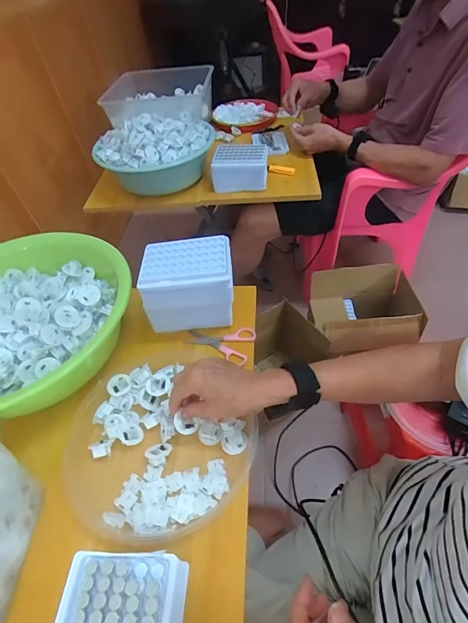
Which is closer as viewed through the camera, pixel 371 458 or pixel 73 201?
pixel 371 458

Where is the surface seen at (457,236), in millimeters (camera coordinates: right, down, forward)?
(990, -330, 1460)

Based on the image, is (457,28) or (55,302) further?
(457,28)

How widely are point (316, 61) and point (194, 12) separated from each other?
64.9 cm

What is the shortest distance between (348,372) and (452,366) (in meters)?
0.103

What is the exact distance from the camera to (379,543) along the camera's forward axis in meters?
0.366

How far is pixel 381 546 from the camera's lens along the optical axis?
14.27 inches

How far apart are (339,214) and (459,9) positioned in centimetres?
46.1

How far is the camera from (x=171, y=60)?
140.6 cm

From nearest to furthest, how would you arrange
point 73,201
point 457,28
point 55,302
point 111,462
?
point 111,462, point 55,302, point 457,28, point 73,201

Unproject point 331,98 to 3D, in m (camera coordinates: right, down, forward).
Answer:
(0.277, -0.597, 0.956)

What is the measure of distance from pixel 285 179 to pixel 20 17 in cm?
85.4

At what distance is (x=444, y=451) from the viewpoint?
1.948 ft

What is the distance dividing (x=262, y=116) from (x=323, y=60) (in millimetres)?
703

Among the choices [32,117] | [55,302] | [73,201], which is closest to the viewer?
[55,302]

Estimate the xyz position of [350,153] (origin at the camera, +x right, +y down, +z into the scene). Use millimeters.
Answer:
(289, -390, 835)

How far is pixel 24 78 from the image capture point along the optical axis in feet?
3.278

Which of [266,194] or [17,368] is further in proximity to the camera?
[266,194]

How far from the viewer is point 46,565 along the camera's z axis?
0.386 m

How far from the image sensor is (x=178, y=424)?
40.5 cm

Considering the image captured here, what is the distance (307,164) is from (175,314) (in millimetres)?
592

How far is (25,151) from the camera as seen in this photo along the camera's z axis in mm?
1003

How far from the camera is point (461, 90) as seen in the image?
755 mm
